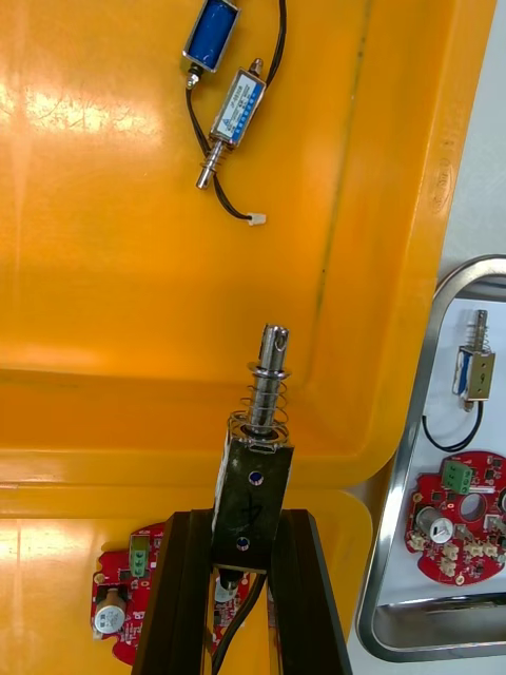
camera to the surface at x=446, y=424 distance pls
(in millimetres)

Approx. 257 mm

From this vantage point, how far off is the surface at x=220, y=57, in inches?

Approx. 6.8 in

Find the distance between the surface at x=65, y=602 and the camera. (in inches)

Approx. 9.5 in

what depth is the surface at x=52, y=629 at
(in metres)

Approx. 0.244 m

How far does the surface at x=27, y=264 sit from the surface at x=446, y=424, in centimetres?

Approx. 25.4 cm

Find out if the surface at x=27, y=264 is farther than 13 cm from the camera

Yes

